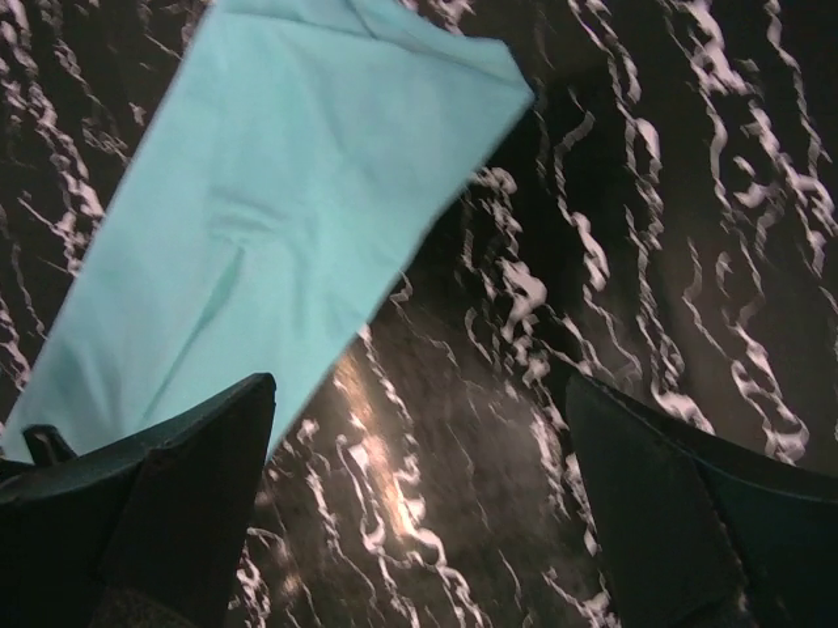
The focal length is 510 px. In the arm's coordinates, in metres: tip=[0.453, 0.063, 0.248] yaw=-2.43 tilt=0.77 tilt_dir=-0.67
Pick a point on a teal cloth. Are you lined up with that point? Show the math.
Teal cloth: pixel (321, 124)
Where the gripper would land, going straight down: (479, 310)
Offset right in the picture ≈ -0.114 m
Offset up in the picture ≈ 0.135 m
Picture right, in the arm's axes = (cos(yaw), sin(yaw)) = (cos(-2.43), sin(-2.43)) = (-0.757, -0.653)
Picture up, in the arm's axes = (-sin(yaw), cos(yaw)) = (0.653, -0.757)
Move = offset right × picture right + offset up × picture up = -0.114 × (-0.757, -0.653) + 0.135 × (0.653, -0.757) = (0.174, -0.028) m
Target = tip + move = (0.453, 0.063) + (0.174, -0.028) = (0.627, 0.035) m
Length of the move = √(0.174² + (-0.028)²) = 0.176 m
Lined up (within 0.02 m)? 0.176 ≥ 0.02, so no
